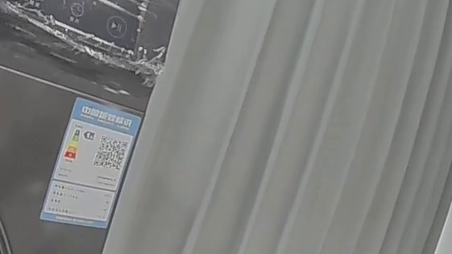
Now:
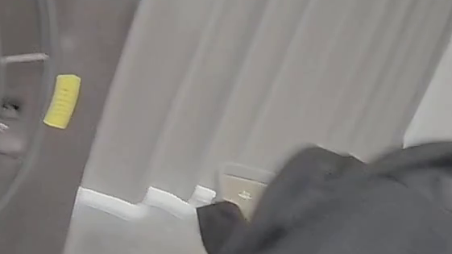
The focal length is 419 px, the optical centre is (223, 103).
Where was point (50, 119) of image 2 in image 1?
out of view
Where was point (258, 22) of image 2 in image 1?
[256, 188]
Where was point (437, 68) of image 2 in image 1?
[451, 198]
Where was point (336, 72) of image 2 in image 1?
[344, 224]
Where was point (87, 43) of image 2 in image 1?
out of view
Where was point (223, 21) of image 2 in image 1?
[221, 190]
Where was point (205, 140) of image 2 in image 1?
out of view
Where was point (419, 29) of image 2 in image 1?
[426, 164]
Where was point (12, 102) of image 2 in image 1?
out of view
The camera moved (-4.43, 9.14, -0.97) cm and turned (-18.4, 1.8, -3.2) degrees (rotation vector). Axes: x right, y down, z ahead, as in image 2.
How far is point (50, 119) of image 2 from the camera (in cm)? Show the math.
In image 1: out of view, so can't triangulate
Estimated depth ≈ 38.7 cm
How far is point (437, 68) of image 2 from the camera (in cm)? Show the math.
In image 1: (451, 198)
Lens distortion: too large to triangulate
Estimated depth ≈ 229.1 cm
